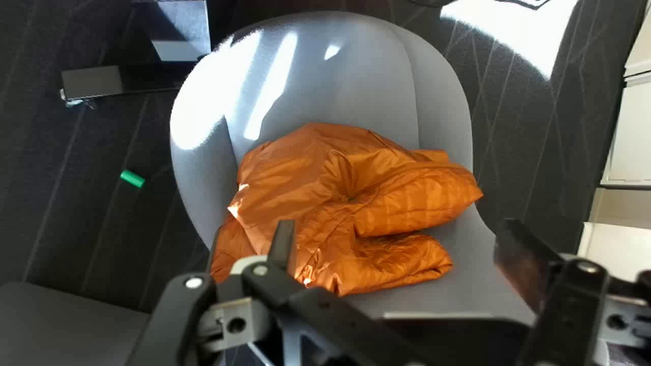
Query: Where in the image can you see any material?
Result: x=330, y=204
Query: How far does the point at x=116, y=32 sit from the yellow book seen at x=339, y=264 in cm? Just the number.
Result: Not visible.
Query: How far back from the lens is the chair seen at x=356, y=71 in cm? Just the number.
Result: 85.1
